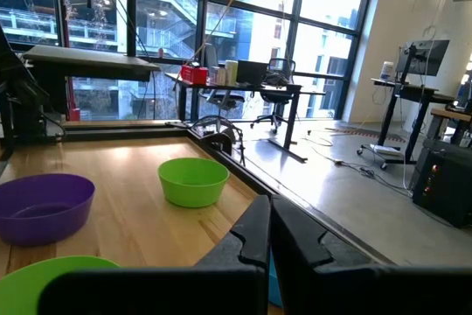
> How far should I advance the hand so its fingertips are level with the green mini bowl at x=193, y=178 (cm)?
38.4 centimetres
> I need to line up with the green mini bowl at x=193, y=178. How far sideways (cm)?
10.6 centimetres left
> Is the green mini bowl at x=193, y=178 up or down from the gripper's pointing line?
down
